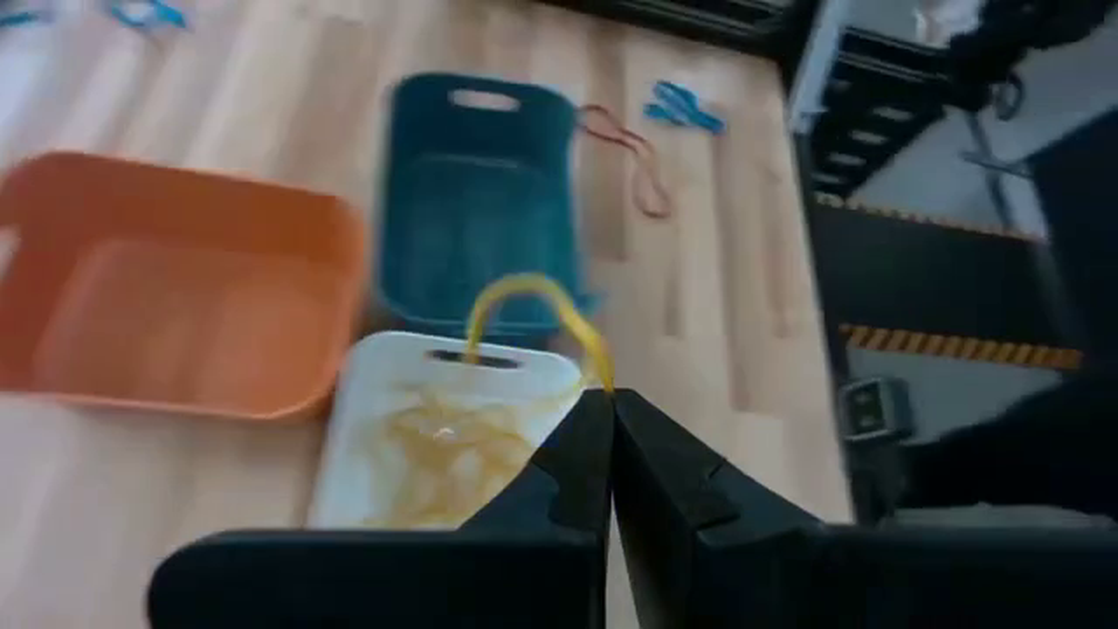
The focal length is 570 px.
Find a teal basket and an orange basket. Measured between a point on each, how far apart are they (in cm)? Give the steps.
Teal basket: pixel (479, 215), depth ≈ 47.0 cm
Orange basket: pixel (184, 273), depth ≈ 39.0 cm
Gap across the image ≈ 20.2 cm
Depth gap = 47.0 − 39.0 = 8.0 cm
Distance = √(gap across the image² + depth gap²) = √(20.2² + 8.0²) = 21.7 cm
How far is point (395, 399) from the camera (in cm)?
38.6
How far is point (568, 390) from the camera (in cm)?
36.2
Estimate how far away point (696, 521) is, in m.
0.06
